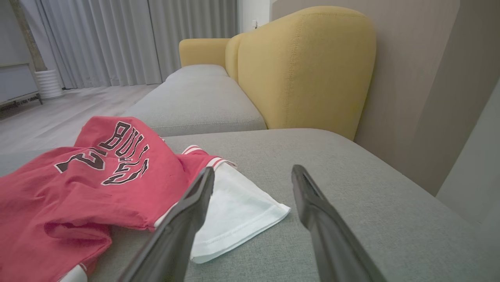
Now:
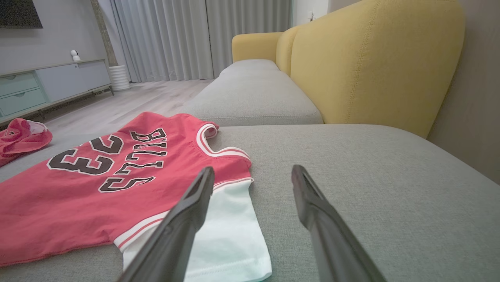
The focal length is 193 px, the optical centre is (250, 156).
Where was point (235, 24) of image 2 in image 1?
[182, 27]
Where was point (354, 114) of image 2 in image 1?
[291, 119]
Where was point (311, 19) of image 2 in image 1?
[255, 27]
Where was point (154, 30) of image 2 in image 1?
[89, 31]
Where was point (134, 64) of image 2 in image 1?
[68, 68]
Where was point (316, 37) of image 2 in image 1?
[256, 46]
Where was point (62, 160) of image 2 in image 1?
out of view
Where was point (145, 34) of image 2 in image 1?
[79, 35]
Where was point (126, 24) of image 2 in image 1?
[56, 24]
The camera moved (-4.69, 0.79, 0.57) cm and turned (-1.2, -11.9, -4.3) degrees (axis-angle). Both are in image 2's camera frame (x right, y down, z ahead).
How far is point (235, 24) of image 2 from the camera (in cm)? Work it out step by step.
Match in image 1: (182, 27)
Lens distortion: small
Without the rotation = (182, 27) rotated by (1.2, 11.9, 4.3) degrees = (233, 24)
Shift in x = 233 - 235 = -2 px, too small to triangulate
Depth ~ 325.6 cm
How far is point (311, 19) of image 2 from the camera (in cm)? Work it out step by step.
Match in image 1: (255, 27)
Lens distortion: small
Without the rotation = (255, 27) rotated by (1.2, 11.9, 4.3) degrees = (307, 19)
Shift in x = 307 - 311 = -4 px, too small to triangulate
Depth ~ 202.2 cm
